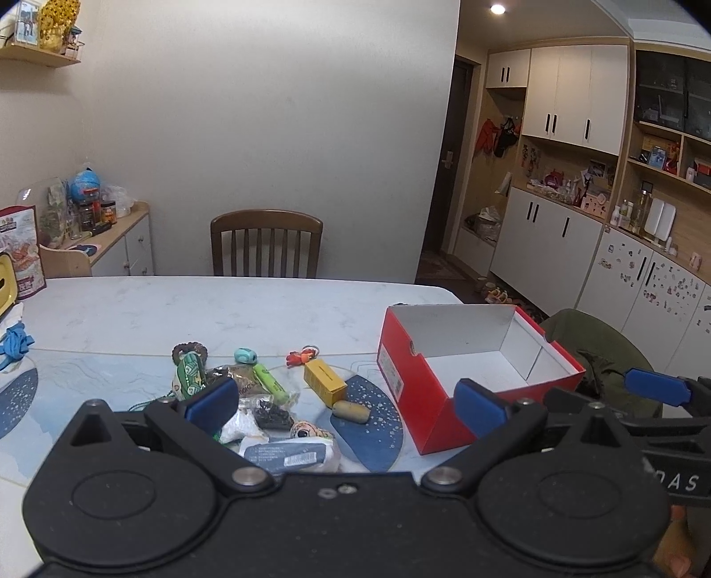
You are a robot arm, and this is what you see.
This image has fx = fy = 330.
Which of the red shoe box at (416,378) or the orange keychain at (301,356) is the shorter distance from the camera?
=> The red shoe box is the nearer one.
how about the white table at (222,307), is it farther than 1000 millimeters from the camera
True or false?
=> False.
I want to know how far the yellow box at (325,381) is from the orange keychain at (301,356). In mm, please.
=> Approximately 85 millimeters.
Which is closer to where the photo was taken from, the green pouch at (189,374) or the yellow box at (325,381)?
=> Pretty sure it's the green pouch.
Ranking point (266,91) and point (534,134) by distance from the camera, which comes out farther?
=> I'd go with point (534,134).
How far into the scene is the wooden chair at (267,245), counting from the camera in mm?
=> 1352 millimeters.
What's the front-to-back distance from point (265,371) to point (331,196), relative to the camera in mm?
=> 906 millimeters farther.
